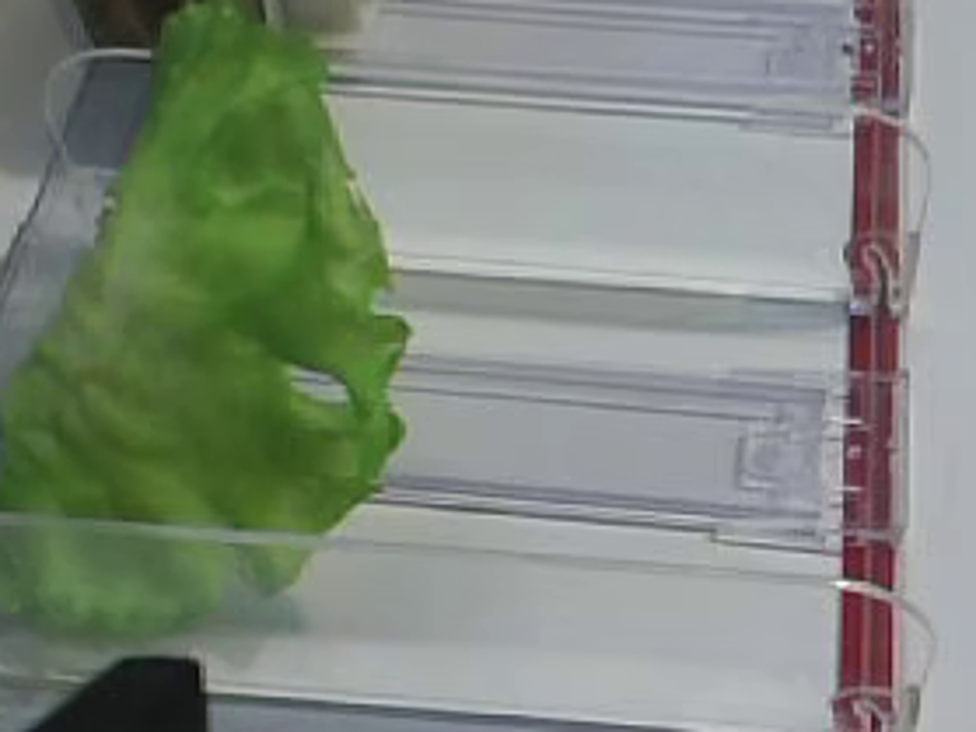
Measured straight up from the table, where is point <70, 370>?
2 inches.

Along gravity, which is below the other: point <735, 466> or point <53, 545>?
Point <735, 466>.

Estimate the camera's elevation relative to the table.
11 inches.

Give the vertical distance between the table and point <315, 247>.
3 inches.

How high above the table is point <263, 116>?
3 inches.

